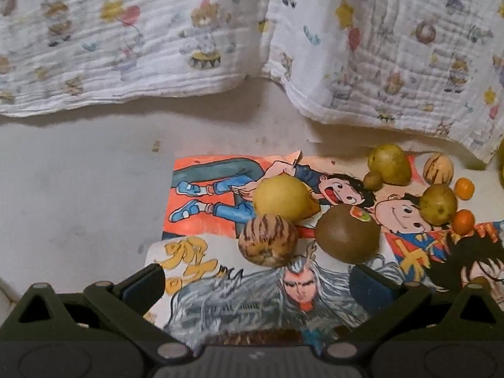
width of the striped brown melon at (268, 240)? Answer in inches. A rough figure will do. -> Approximately 2 in
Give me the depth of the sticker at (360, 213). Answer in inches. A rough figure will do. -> Approximately 10 in
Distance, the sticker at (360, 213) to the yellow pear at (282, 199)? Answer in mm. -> Approximately 76 mm
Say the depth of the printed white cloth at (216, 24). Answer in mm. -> Approximately 263 mm
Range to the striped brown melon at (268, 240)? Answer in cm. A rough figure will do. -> Approximately 24 cm
